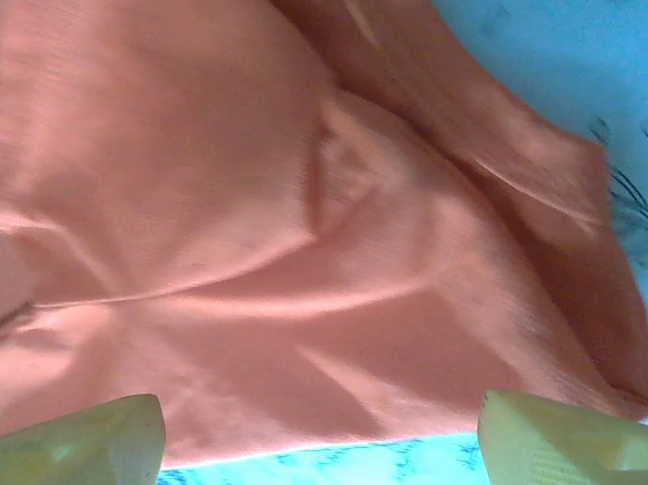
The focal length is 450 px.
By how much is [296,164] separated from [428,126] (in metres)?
0.034

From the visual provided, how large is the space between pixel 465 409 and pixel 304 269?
0.191 ft

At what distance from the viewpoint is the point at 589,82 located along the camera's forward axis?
0.300 feet

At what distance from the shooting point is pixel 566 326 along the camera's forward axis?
10.5 centimetres

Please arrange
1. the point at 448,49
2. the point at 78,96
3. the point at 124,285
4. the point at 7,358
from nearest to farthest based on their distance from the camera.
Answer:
1. the point at 448,49
2. the point at 78,96
3. the point at 124,285
4. the point at 7,358

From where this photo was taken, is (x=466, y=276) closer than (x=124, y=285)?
Yes

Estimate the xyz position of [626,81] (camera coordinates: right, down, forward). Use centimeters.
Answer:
(5.9, -3.2, 8.9)

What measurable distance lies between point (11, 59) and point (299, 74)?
0.100m

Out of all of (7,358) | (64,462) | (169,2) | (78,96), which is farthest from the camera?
(7,358)

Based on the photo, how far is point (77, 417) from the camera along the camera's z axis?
0.079 meters

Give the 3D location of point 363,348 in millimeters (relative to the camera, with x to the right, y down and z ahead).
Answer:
(11, 31, 132)

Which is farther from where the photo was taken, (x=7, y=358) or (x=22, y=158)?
(x=7, y=358)

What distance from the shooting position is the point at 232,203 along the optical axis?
0.129 metres

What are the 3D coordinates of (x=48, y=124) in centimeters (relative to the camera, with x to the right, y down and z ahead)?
(-9.6, -4.1, 15.4)

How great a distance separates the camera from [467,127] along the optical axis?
0.102 meters

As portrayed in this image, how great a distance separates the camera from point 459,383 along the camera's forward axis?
12.0cm

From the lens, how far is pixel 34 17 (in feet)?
0.441

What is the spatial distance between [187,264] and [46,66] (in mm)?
77

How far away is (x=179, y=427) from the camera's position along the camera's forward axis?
0.181 meters

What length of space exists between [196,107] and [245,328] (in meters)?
0.072

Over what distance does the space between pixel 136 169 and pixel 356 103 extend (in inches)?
3.28

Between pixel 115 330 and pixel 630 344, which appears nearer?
pixel 630 344

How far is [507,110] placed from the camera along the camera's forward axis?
9.8cm
